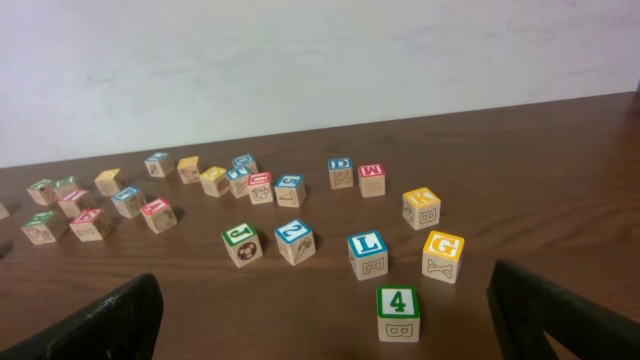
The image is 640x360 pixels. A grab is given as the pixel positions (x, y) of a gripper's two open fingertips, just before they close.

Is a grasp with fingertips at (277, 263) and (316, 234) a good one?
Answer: Yes

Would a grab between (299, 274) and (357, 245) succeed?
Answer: No

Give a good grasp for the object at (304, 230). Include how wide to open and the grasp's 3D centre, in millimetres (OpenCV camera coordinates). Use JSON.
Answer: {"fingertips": [[275, 260], [317, 236]], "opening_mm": 53, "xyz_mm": [-21, 74, 342]}

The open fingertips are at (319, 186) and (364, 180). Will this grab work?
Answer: No

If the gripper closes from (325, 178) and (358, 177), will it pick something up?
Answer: Yes

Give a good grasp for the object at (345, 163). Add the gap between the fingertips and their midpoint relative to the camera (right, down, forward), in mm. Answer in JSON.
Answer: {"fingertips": [[322, 185], [361, 175]], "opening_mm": 56, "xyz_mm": [34, 3, 443]}

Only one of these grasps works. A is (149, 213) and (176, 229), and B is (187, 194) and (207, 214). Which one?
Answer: A

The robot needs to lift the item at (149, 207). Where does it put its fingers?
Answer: [[150, 236], [177, 208]]

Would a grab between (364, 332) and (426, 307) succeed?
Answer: Yes

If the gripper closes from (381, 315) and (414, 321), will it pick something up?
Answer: No

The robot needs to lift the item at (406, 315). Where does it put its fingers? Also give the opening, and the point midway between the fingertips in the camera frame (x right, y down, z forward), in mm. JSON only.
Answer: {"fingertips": [[364, 319], [431, 319]], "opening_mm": 52, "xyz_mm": [64, 113, 258]}

